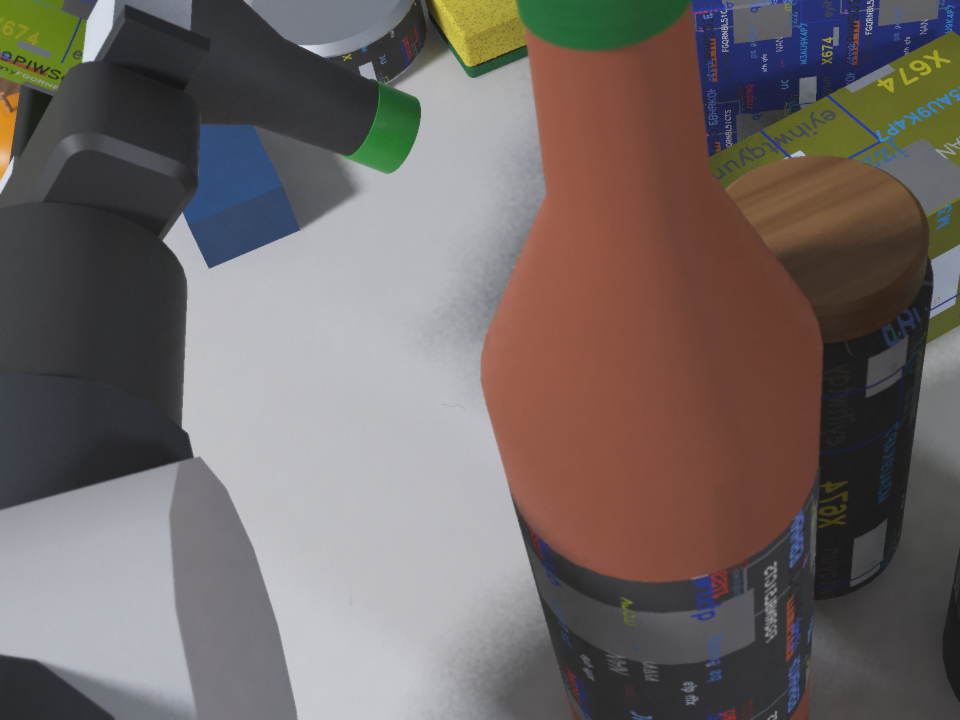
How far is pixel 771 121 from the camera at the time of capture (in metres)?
0.563

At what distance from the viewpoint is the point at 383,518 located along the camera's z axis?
0.517 metres

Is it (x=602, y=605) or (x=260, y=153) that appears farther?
(x=260, y=153)

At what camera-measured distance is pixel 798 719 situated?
1.351ft

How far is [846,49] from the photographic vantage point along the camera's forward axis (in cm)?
53.4

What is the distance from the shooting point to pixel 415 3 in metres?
0.663

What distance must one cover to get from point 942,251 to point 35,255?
0.307 m

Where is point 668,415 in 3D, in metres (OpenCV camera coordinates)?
(0.038, 0.011, 0.275)

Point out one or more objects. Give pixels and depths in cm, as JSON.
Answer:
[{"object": "block", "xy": [236, 195], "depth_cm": 59.9}]

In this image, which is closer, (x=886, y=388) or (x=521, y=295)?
(x=521, y=295)

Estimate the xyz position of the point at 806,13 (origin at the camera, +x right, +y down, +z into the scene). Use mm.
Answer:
(123, -131, 521)

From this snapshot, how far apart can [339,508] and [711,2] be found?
9.37 inches

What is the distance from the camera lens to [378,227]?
0.612m

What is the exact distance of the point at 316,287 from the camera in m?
0.596

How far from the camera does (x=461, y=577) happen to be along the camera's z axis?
49.5 centimetres

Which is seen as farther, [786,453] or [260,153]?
[260,153]

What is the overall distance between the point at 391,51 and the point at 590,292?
418mm

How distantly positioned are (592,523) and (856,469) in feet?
0.437
